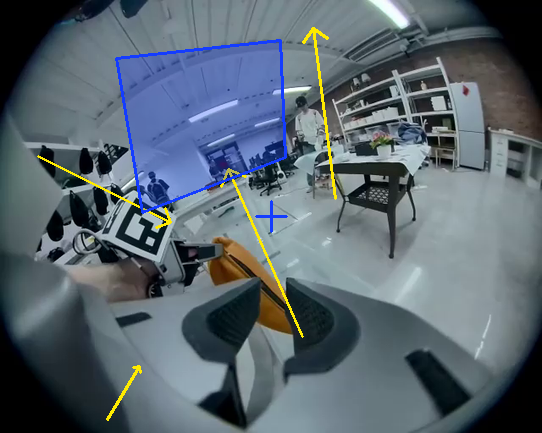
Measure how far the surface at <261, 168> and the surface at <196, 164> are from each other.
~2.49 m
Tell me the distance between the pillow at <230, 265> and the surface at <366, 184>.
~1.33 m
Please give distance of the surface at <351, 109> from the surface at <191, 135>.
~5.36 m
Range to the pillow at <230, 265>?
~0.22 m
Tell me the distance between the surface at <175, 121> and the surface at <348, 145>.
~5.07 m
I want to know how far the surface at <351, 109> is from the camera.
~2.69 m
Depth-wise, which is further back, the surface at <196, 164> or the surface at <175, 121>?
the surface at <196, 164>
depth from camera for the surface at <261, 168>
~4.19 m
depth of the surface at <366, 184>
~1.05 m
